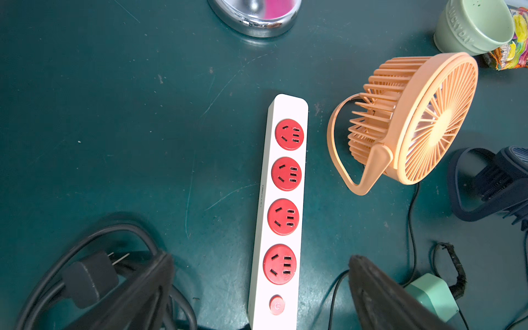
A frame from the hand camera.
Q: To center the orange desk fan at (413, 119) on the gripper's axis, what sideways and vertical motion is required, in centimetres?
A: Aligning the claw with the orange desk fan at (413, 119) in the gripper's frame takes 13.4 centimetres right and 4.4 centimetres up.
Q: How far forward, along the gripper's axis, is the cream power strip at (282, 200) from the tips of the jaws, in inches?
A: The cream power strip at (282, 200) is 3.9 inches ahead.
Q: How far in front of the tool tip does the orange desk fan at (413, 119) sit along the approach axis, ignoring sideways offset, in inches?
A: 3.8 inches more.
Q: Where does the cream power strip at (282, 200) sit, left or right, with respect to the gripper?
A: Looks like right.
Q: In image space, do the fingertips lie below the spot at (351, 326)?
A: No.
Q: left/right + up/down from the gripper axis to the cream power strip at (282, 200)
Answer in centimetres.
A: The alignment correction needed for the cream power strip at (282, 200) in the tool frame is 2.3 centimetres right and 3.9 centimetres down.
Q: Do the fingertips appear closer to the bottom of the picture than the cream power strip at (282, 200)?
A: Yes.
